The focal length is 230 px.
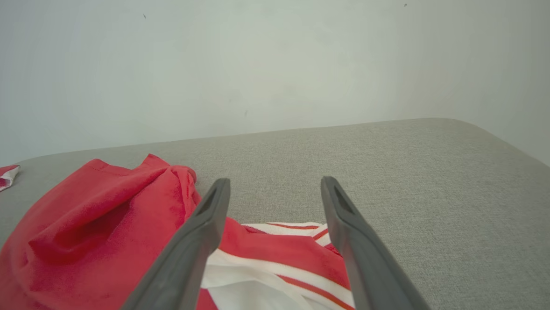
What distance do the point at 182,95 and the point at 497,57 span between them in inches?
30.98

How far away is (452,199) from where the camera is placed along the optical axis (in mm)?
227

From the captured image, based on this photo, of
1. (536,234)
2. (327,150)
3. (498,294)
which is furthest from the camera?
(327,150)

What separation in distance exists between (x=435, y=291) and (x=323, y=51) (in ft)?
1.746

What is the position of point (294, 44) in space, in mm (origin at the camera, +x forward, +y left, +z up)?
(556, -47, 257)

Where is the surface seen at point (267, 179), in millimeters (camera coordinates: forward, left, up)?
(292, 9, -32)

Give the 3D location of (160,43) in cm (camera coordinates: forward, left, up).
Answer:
(57.5, 27.2, 26.6)

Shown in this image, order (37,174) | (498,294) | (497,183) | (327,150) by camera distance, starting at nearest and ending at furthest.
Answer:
(498,294) → (497,183) → (327,150) → (37,174)

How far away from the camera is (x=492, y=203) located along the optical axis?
0.217 m

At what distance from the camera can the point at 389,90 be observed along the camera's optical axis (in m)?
0.580

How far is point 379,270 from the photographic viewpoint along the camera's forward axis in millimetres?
61

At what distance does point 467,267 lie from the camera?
163mm

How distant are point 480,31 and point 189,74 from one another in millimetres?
697

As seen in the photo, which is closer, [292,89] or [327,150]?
[327,150]

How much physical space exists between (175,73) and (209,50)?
0.107 meters

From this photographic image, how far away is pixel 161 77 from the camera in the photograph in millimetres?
608

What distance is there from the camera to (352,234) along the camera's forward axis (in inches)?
2.92

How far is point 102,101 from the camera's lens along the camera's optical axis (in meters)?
0.642

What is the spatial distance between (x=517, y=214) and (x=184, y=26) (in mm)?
671

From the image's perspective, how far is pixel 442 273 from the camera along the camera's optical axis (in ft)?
0.534

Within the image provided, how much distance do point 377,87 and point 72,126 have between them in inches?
33.76

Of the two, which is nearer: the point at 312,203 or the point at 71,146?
the point at 312,203

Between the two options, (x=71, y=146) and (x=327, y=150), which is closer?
(x=327, y=150)
